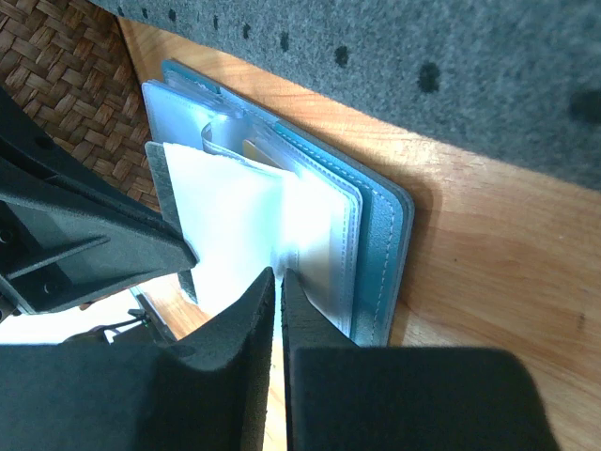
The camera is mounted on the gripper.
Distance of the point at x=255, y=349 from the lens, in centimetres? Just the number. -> 9.9
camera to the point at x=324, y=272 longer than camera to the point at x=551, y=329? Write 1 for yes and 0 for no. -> 1
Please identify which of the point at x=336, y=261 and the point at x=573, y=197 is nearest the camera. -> point at x=573, y=197
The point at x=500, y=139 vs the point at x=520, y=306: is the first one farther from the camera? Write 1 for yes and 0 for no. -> 0
